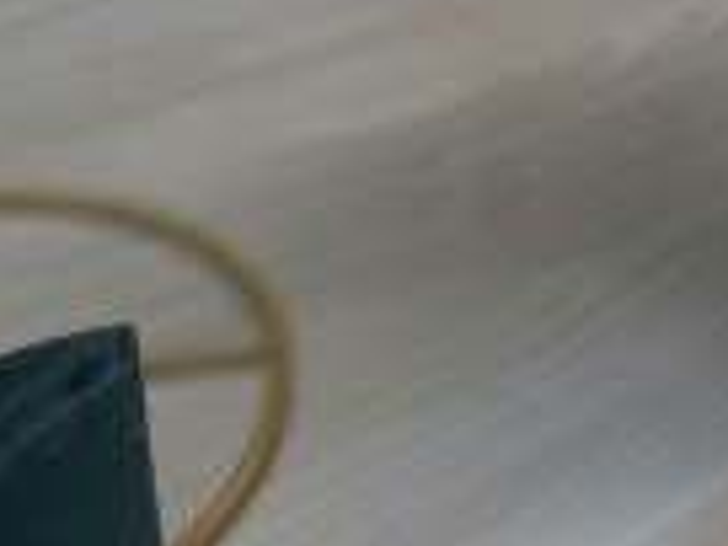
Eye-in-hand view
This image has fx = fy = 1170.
**Could you tell me how far apart the spot at pixel x=505, y=302 and the spot at pixel x=232, y=99 really are in centimeters? Round it. Reply in plain English.**
They're about 13 centimeters apart.

**Give me the depth of the spot at pixel x=232, y=99. I need it in centimeters. Round it. Reply in plain English.**
Its depth is about 38 centimeters.

**Estimate depth: the spot at pixel x=505, y=302. I need it in centimeters. Round it. Reply in plain English.**
Somewhere near 29 centimeters.

**Checking: how far is the spot at pixel x=254, y=511 from my camera right now in centimeters? Round it. Reply in plain English.**
Around 24 centimeters.

**Checking: how far is the spot at pixel x=125, y=372 from my camera right now in centimeters? Round it. Reply in plain English.**
The spot at pixel x=125, y=372 sits about 9 centimeters away.

**What distance is the spot at pixel x=206, y=543 from the camera at in centimeters? Round it. Reply in plain English.**
It's about 24 centimeters away.

**between the spot at pixel x=682, y=543 and the spot at pixel x=698, y=275 which is further from camera
Reply in plain English.**
The more distant is the spot at pixel x=698, y=275.

